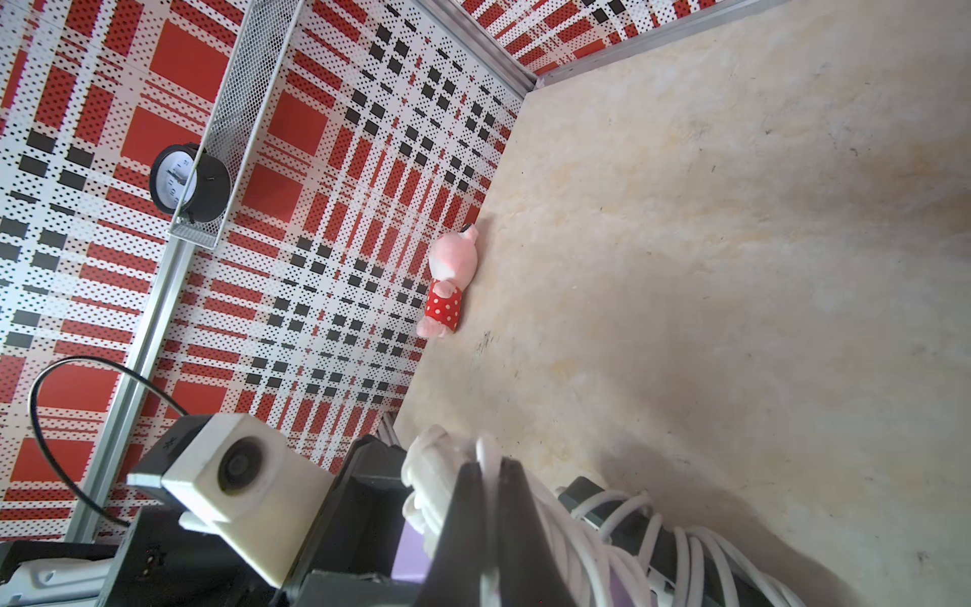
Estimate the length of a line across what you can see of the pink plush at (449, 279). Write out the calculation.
Actual span ≈ 17.6 cm
Opposite edges: (440, 336), (457, 233)
Span in the image = √((457 − 440)² + (336 − 233)²) = 104 px
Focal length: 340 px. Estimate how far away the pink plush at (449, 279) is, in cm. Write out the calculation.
Distance from the camera = focal length × actual span ÷ span in the image = 340 × 17.6 ÷ 104 = 57.5 cm
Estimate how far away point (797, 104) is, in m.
0.30
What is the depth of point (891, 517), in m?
0.20
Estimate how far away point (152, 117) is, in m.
0.48
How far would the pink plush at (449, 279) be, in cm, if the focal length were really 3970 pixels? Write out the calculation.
Distance from the camera = focal length × actual span ÷ span in the image = 3970 × 17.6 ÷ 104 = 671.8 cm
